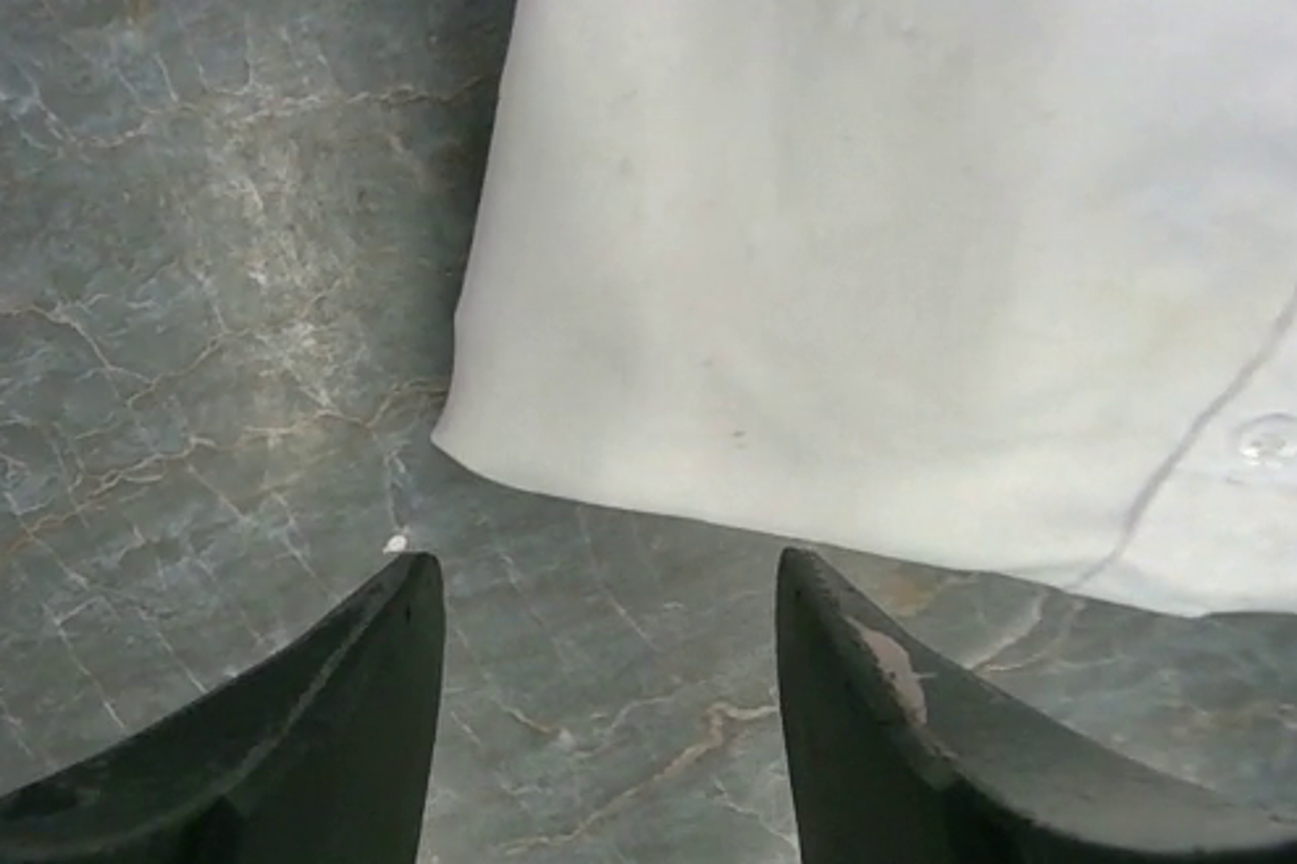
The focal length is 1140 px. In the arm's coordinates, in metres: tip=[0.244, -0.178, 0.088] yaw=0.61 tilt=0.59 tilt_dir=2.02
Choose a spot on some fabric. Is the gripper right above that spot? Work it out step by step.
Fabric: at (1098, 211)
Spot straight below the gripper: (575, 453)
Gap right in the picture ~ 0.081 m
Gap up in the picture ~ 0.043 m
Picture right, in the arm's axes = (cos(yaw), sin(yaw)) = (cos(0.61), sin(0.61)) = (0.820, 0.573)
Picture up, in the arm's axes = (-sin(yaw), cos(yaw)) = (-0.573, 0.820)
Move = gap right * picture right + gap up * picture up = 0.081 * (0.820, 0.573) + 0.043 * (-0.573, 0.820) = (0.042, 0.082) m
New position = tip + move = (0.244, -0.178) + (0.042, 0.082) = (0.286, -0.096) m
Length of the move = sqrt(0.042**2 + 0.082**2) = 0.092 m
Lined up (within 0.02 m)? 0.092 >= 0.02, so no
